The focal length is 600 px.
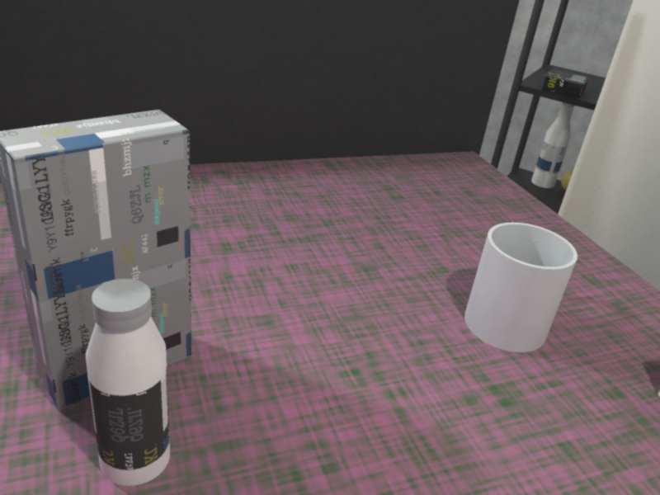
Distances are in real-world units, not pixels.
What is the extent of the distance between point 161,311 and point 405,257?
29.0cm

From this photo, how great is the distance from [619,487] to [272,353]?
269mm

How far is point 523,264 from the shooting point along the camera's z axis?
48.4 centimetres

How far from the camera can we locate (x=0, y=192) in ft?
2.171

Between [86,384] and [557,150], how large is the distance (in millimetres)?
1371

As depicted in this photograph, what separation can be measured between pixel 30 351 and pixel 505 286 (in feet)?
1.247

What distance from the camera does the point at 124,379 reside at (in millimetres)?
328

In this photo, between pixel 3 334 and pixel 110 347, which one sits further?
pixel 3 334

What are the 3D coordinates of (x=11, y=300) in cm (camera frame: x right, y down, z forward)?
(-26.9, 4.5, 51.1)

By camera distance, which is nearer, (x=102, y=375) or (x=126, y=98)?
(x=102, y=375)

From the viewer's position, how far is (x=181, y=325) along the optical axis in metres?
0.454

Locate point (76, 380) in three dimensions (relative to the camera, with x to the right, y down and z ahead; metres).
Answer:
(-0.174, 0.092, 0.415)

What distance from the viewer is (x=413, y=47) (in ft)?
2.623

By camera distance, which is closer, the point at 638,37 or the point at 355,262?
the point at 355,262

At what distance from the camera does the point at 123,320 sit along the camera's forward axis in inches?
12.43

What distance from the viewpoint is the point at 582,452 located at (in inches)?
17.26

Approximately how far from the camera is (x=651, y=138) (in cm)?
90.2
